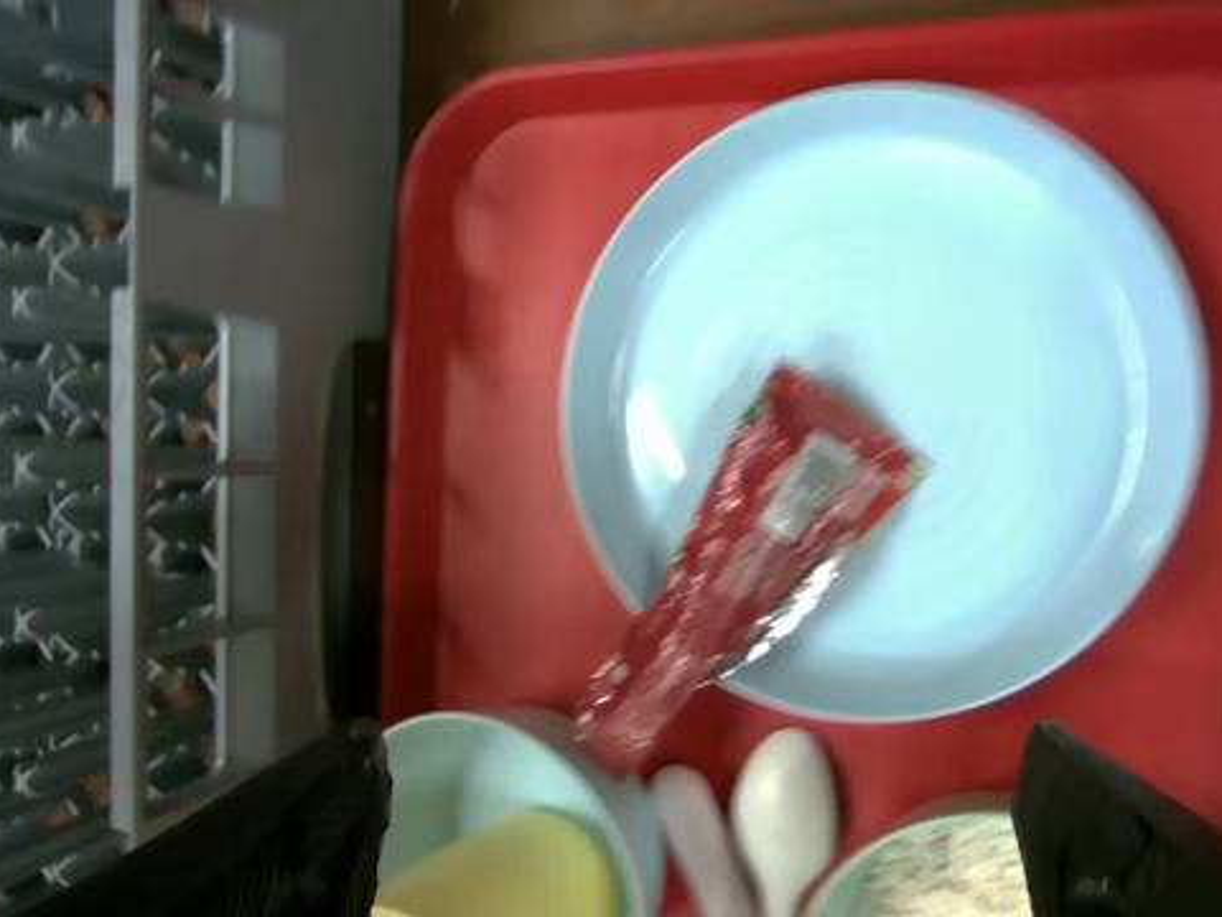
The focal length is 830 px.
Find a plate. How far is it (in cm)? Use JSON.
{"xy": [989, 306], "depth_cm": 24.3}
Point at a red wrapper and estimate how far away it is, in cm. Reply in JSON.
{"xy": [747, 574], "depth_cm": 25.0}
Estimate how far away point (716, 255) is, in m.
0.27
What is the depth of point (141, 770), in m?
0.24
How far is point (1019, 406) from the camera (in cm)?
24.2
